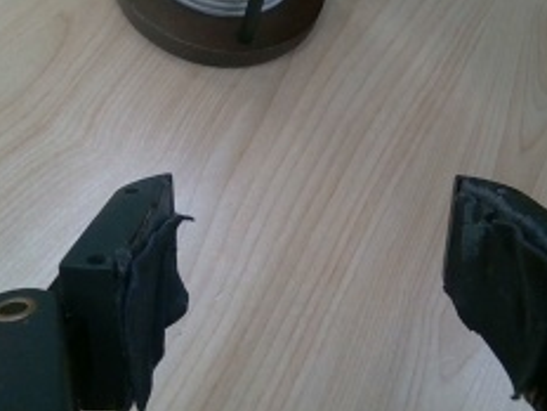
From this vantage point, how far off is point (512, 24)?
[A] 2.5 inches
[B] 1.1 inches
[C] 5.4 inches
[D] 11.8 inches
[D]

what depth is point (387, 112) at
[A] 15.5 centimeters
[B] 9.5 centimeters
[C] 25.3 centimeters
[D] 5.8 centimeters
[C]

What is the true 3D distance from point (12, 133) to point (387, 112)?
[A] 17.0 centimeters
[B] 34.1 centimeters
[A]

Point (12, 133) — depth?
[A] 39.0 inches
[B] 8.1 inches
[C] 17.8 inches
[B]

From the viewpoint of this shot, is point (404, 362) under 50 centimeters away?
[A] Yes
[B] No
[A]

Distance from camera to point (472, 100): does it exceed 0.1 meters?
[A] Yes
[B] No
[A]

